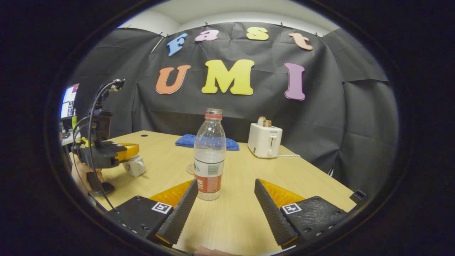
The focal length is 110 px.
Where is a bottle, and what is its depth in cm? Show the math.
Pixel: (210, 137)
Endpoints: (194, 154), (225, 154)
Apparent size = 225 - 194 = 31 px
Actual size ≈ 5.6 cm
Distance from the camera = focal length × actual size / apparent size = 110 × 5.6 / 31 = 19.9 cm
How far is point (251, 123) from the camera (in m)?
0.70
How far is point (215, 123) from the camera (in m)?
0.20
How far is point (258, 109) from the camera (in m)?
0.67
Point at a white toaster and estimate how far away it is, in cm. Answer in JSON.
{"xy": [264, 138], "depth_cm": 48.7}
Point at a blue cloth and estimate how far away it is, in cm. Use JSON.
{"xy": [185, 141], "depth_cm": 58.5}
